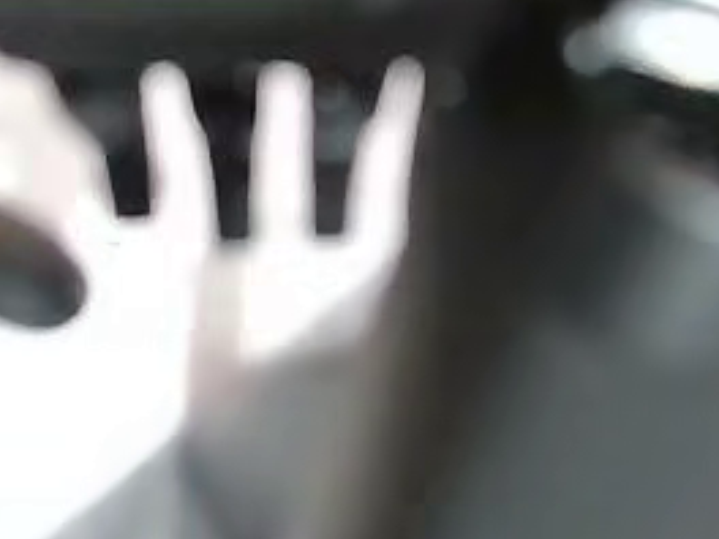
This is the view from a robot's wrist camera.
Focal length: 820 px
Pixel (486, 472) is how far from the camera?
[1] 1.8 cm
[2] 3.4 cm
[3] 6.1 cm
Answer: 3
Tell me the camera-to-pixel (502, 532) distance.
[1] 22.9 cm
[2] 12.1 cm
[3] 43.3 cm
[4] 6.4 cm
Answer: 4
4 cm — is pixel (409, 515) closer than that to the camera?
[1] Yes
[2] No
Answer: 2
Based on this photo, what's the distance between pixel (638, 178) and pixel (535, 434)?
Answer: 1.9 cm
